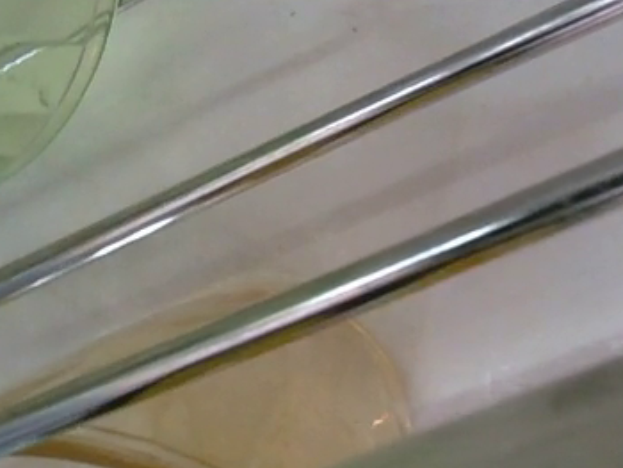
Input: Report the depth value at the surface at x=153, y=308.
1) 2.8 in 2) 5.7 in
Output: 2) 5.7 in
Input: Please report the distance between the lens and the surface at x=369, y=237.
1) 8.1 in 2) 12.8 in 3) 5.2 in
Output: 3) 5.2 in
Input: Give the depth of the surface at x=157, y=301 relative to the camera.
1) 5.7 in 2) 9.3 in
Output: 1) 5.7 in
Input: What is the distance between the camera and the surface at x=308, y=239?
1) 5.3 in 2) 8.2 in 3) 12.7 in
Output: 1) 5.3 in
Input: Depth reading at the surface at x=98, y=244?
1) 3.9 in 2) 5.6 in
Output: 2) 5.6 in
